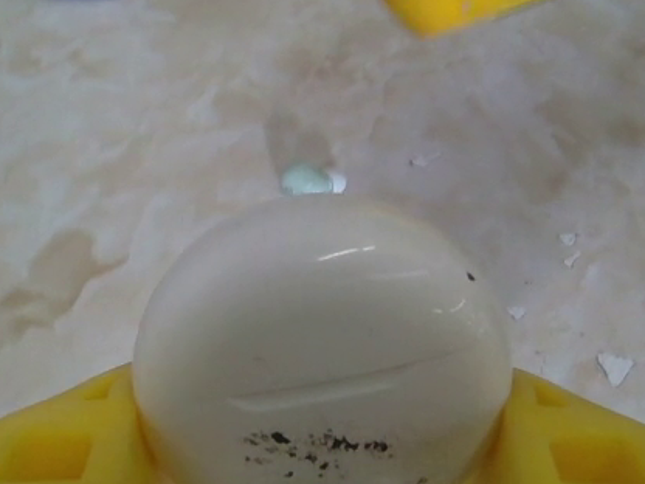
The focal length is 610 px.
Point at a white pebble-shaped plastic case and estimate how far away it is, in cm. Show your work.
Pixel: (323, 365)
Opposite edges: (150, 300), (490, 436)
Size in the image = sqrt((490 - 150)**2 + (436 - 300)**2) = 366 px
True size ~ 4.5 cm
Depth = focal length * true size / size in the image = 610 * 4.5 / 366 = 7.5 cm
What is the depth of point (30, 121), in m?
0.261
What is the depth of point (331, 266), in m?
0.068
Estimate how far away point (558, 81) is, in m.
0.326
